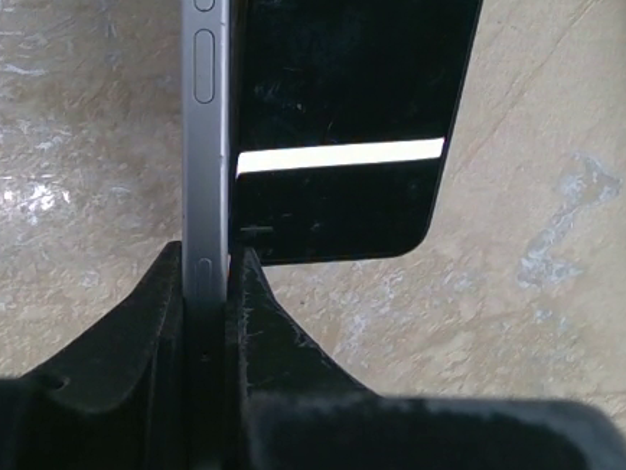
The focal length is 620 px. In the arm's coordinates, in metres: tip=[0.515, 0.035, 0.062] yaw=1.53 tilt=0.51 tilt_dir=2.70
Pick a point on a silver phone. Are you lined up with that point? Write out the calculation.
Silver phone: at (211, 208)
Going straight down, the gripper lands at: (185, 179)
Offset right in the image ≈ -0.006 m (measured parallel to the ground, though from here the point appears right of the landing spot)
Offset up in the image ≈ 0.031 m (measured parallel to the ground, though from here the point appears below the landing spot)
Image right, in the arm's axes = (cos(yaw), sin(yaw)) = (cos(1.53), sin(1.53)) = (0.041, 0.999)
Image up, in the arm's axes = (-sin(yaw), cos(yaw)) = (-0.999, 0.041)
Move = offset right · image right + offset up · image up = -0.006 · (0.041, 0.999) + 0.031 · (-0.999, 0.041) = (-0.031, -0.005) m
New position = tip + move = (0.515, 0.035) + (-0.031, -0.005) = (0.484, 0.030) m
Length of the move = √((-0.031)² + (-0.005)²) = 0.031 m
Lined up (within 0.02 m)? 0.031 ≥ 0.02, so no
